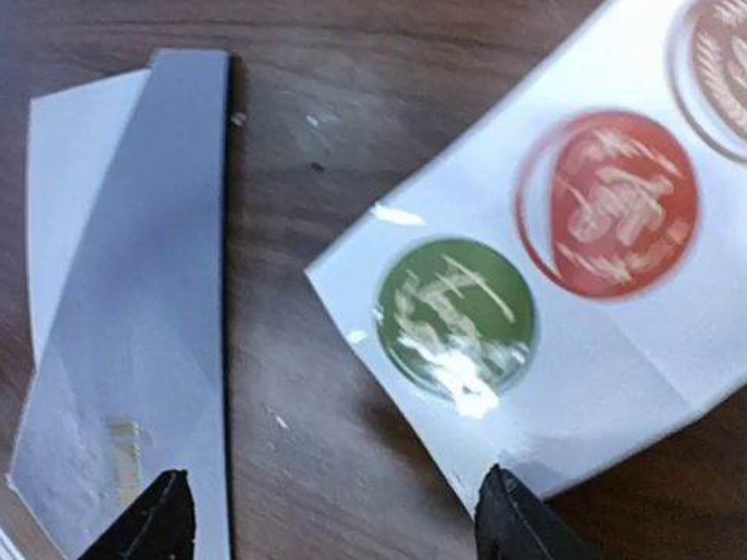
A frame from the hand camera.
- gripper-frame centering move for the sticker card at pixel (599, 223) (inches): right by 2, up by 2
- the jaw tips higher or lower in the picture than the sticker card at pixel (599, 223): lower
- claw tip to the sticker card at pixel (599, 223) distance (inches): 3
